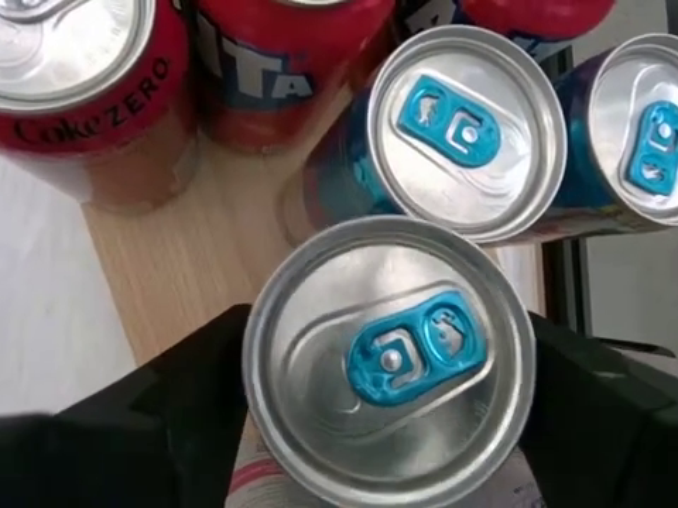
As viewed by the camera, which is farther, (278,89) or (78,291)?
(78,291)

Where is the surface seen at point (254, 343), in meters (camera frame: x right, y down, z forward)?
(-0.015, 0.016, 0.082)

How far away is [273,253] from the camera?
0.233m

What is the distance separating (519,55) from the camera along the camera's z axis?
0.113 meters

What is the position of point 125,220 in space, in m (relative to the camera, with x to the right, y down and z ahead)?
(-0.101, -0.016, 0.214)

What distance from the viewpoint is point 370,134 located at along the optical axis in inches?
4.11

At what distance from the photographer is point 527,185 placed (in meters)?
0.114

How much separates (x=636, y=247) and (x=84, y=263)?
155.7 cm

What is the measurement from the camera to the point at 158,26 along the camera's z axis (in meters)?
0.105

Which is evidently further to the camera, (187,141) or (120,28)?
(187,141)

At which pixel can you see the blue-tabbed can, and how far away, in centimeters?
[387, 359], 8.2 centimeters

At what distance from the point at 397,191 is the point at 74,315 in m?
0.216

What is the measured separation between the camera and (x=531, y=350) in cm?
8.6

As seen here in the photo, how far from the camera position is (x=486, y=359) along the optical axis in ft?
0.279

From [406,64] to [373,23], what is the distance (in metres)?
0.031

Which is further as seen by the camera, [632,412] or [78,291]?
[78,291]

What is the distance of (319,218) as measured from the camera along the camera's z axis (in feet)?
0.547

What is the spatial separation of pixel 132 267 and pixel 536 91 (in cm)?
18.3
